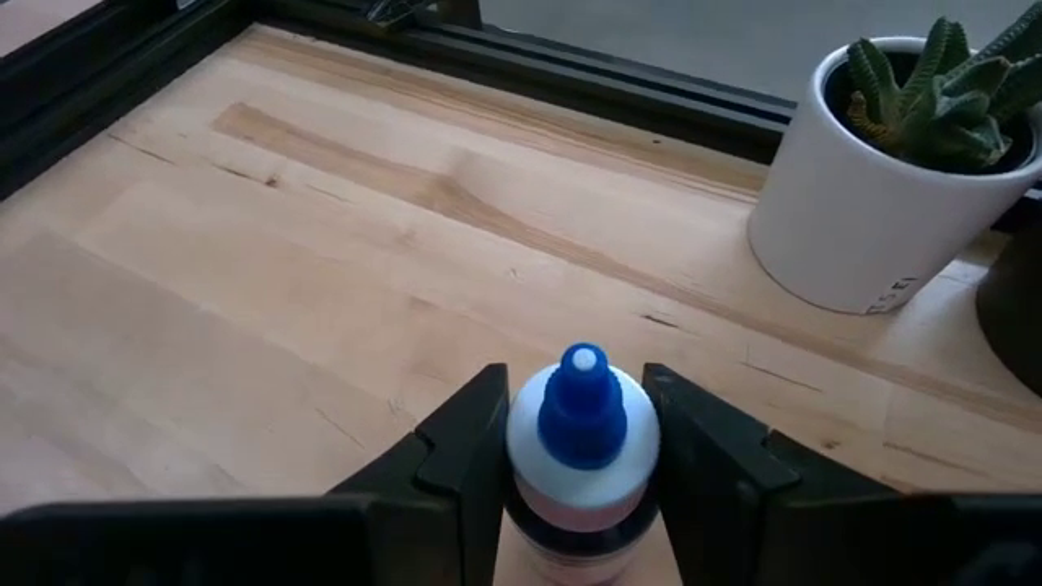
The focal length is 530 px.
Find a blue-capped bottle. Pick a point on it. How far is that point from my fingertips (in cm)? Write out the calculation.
Where the fingertips would meet: at (582, 385), depth ~ 10.9 cm
Blue-capped bottle: at (580, 422), depth ~ 7.8 cm
Ahead = object depth - fingertip depth = 7.8 - 10.9 = -3.1 cm
Right of the fingertips ~ -0.3 cm
Down from the fingertips ~ 0.0 cm
Distance = sqrt(ahead**2 + right**2 + down**2) = sqrt((-3.1)**2 + (-0.3)**2 + 0.0**2) = 3.1 cm
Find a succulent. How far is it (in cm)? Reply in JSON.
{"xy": [932, 121], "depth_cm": 14.6}
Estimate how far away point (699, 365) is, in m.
0.201
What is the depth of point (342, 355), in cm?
20.6
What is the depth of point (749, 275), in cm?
22.3
